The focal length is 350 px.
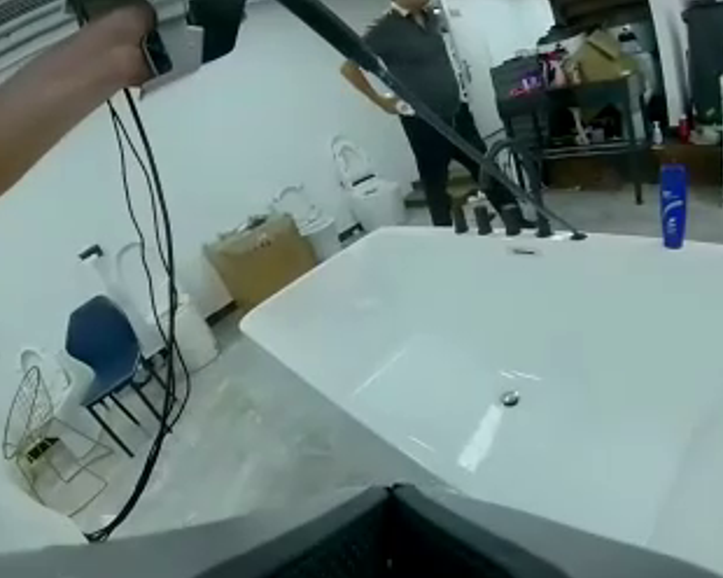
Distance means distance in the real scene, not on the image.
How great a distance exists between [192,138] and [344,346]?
99.53 inches

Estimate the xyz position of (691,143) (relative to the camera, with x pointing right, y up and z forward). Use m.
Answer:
(2.286, 1.098, 1.801)

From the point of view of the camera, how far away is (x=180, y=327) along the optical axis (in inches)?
92.92

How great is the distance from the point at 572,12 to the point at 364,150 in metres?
3.141

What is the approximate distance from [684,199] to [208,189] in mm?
3212

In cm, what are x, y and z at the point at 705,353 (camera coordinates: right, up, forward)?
(79.2, -13.5, 58.8)

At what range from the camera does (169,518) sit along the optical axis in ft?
4.217

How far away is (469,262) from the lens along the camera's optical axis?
111.3 centimetres

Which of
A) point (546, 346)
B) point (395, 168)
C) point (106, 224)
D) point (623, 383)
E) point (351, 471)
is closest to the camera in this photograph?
point (623, 383)

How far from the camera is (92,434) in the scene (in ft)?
7.142

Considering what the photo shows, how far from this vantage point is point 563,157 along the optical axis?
2.418 meters

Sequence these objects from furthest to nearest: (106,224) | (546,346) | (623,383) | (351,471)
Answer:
1. (106,224)
2. (351,471)
3. (546,346)
4. (623,383)

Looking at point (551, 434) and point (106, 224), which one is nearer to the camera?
point (551, 434)

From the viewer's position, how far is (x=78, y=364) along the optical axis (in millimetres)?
2450

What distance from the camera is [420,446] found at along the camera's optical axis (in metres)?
0.482

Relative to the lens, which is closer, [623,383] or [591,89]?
[623,383]

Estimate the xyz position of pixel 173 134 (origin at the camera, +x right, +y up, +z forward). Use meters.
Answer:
(-1.589, 1.314, 2.736)

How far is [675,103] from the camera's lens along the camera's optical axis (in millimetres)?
1894

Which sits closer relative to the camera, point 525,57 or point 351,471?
point 351,471

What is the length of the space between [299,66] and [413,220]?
74.98 inches

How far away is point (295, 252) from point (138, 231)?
125.7cm

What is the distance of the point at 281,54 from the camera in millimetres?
3074

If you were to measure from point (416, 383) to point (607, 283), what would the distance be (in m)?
0.756
